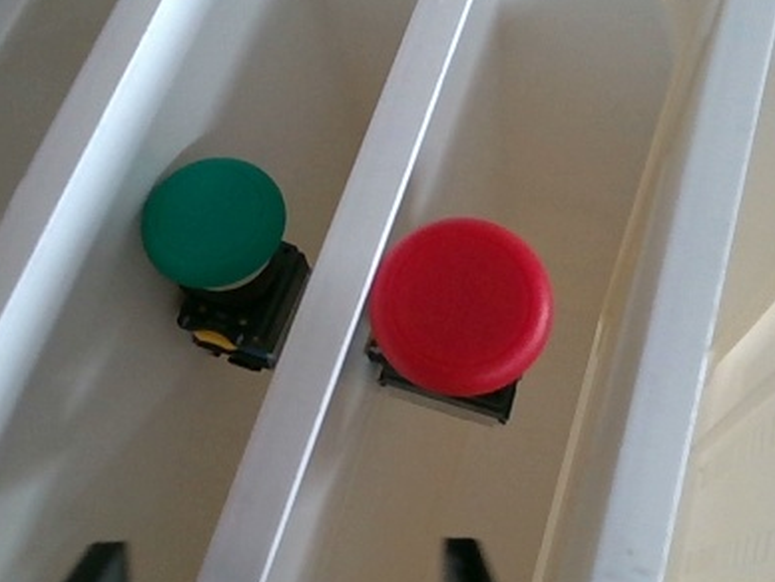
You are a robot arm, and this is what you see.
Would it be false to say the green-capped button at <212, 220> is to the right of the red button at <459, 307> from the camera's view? yes
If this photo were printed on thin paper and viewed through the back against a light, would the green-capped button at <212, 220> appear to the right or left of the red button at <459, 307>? right
